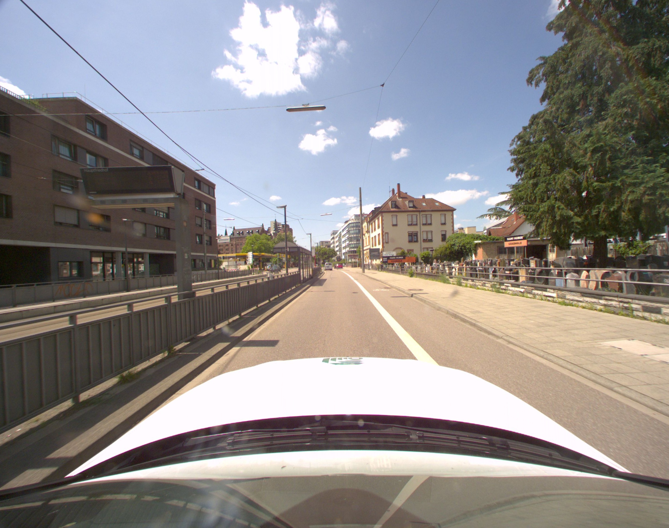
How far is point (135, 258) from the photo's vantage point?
1232 inches

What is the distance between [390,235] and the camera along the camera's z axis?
4948 centimetres

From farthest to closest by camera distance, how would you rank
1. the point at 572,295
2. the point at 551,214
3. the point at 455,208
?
the point at 455,208 → the point at 551,214 → the point at 572,295

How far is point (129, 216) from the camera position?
92.4ft

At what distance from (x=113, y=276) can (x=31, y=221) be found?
1028 centimetres

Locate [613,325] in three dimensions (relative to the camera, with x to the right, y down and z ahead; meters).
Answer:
(5.41, 1.23, 4.93)

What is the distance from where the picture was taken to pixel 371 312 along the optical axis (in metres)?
7.67

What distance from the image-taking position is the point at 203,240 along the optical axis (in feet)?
123

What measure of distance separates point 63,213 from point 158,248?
11.1 meters

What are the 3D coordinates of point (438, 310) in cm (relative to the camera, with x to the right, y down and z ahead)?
(312, 148, 784)

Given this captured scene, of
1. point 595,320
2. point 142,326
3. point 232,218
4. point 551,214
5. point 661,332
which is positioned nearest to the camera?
point 142,326

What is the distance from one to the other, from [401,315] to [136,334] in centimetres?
582

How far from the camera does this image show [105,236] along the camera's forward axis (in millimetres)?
25296

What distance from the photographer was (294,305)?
9.16 metres

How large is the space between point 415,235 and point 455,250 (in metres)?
16.0

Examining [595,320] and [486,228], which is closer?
[595,320]

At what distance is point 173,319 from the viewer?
13.7 feet

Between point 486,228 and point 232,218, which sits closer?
point 232,218

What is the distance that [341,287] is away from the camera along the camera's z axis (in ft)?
52.2

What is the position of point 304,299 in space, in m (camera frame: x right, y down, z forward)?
(-1.46, 1.55, 10.65)

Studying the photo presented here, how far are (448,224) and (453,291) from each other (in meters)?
43.5

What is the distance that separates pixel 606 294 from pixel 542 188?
5870 mm

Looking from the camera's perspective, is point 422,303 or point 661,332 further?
point 422,303
